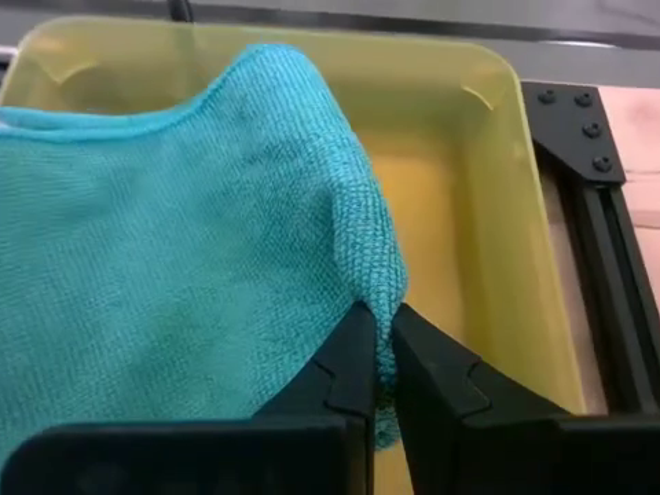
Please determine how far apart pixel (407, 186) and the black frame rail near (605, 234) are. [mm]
95 mm
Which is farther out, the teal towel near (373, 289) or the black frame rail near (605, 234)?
The black frame rail
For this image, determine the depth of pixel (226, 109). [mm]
164 mm
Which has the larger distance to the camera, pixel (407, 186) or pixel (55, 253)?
Pixel (407, 186)
